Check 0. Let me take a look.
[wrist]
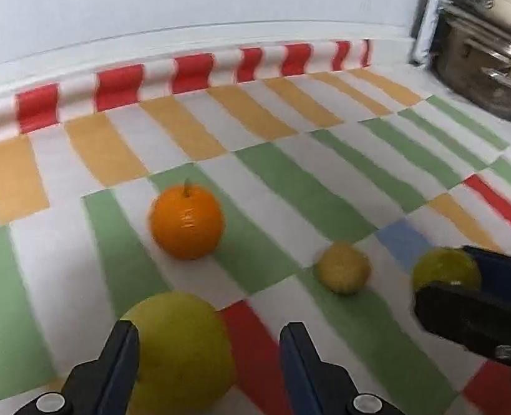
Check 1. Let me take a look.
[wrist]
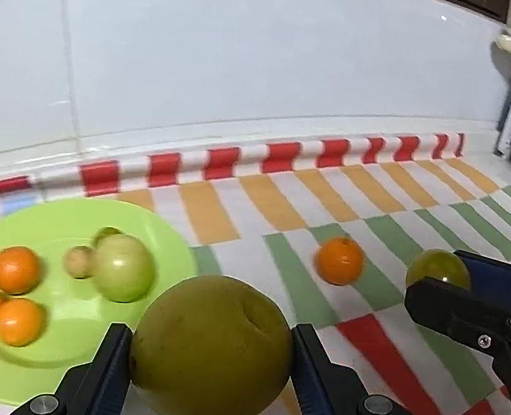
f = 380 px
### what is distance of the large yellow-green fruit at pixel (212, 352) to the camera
In camera coordinates, the large yellow-green fruit at pixel (212, 352) has a depth of 3.7 inches.

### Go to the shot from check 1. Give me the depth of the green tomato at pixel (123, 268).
Seen from the camera, the green tomato at pixel (123, 268) lies at a depth of 9.9 inches.

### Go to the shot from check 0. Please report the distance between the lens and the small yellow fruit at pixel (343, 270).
The camera's distance to the small yellow fruit at pixel (343, 270) comes out to 7.4 inches.

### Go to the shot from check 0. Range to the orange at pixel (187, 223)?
The picture puts the orange at pixel (187, 223) at a depth of 7.4 inches.

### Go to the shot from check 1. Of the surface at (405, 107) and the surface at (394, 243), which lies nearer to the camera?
Between the surface at (405, 107) and the surface at (394, 243), the lens is nearest to the surface at (394, 243).

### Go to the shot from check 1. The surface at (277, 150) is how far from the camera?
Looking through the camera, the surface at (277, 150) is about 17.4 inches away.

